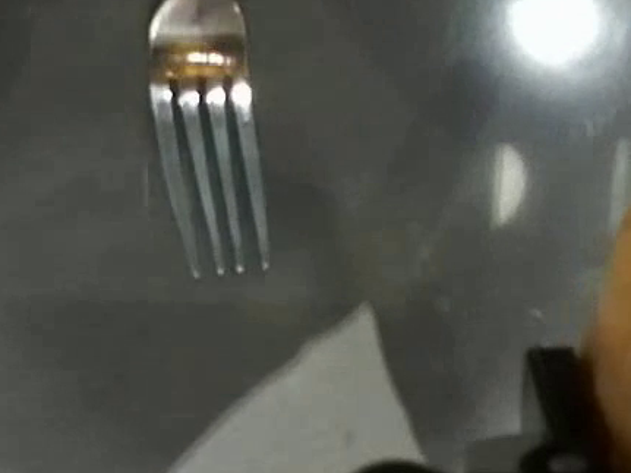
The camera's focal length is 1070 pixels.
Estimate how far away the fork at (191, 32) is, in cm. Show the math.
Actual size ≈ 2.4 cm
Edges: (148, 37), (245, 26)
Size in the image = √((245 - 148)² + (37 - 26)²) = 98 px
Depth = focal length × actual size / size in the image = 1070 × 2.4 / 98 = 26.2 cm
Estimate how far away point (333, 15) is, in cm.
27.9
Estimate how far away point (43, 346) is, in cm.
27.2
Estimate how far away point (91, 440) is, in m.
0.286
